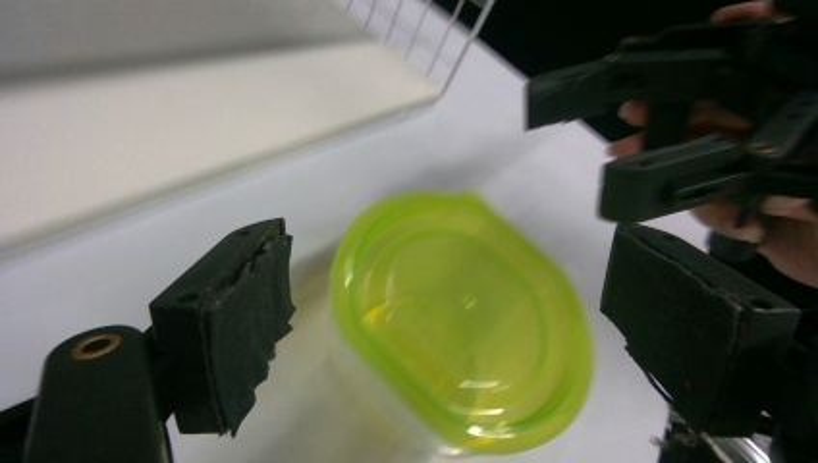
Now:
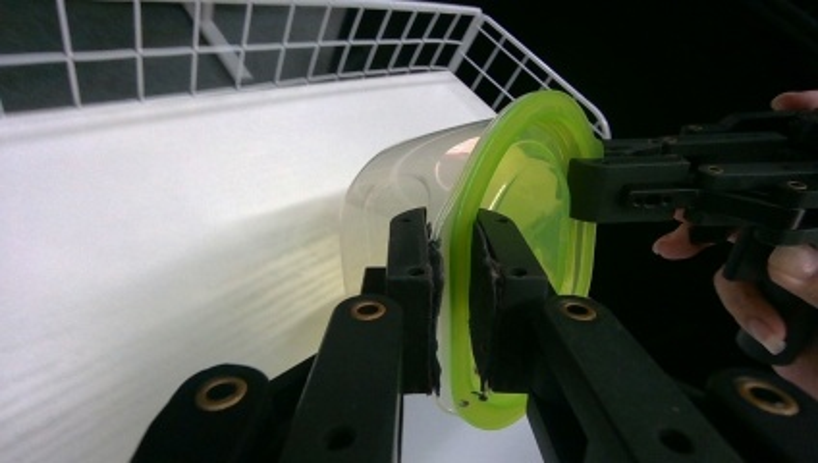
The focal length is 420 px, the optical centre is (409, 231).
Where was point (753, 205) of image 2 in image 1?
moved
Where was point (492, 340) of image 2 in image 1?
on the gripper
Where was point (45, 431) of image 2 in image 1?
out of view
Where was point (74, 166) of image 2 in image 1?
out of view
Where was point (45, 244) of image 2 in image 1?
out of view
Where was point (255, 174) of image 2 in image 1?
out of view
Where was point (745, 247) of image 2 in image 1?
moved
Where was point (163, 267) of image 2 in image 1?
out of view
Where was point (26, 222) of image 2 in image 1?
out of view
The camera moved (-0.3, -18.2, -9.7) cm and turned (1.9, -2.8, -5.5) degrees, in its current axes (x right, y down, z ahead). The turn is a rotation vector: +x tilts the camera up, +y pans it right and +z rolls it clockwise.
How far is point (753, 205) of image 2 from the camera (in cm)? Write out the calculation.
Same point in image 1: it moved, so can't triangulate
Estimated depth ≈ 13.7 cm
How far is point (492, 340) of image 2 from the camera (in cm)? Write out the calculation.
Same point in image 1: it moves with the camera, so can't triangulate
Estimated depth ≈ 8.0 cm
